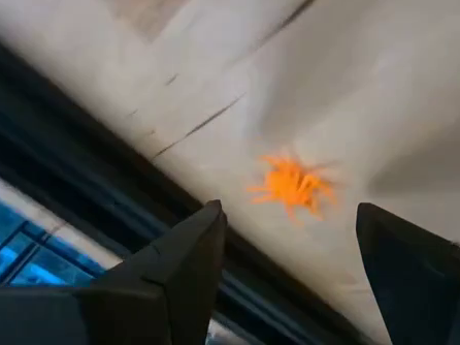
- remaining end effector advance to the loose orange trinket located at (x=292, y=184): 0.7 centimeters
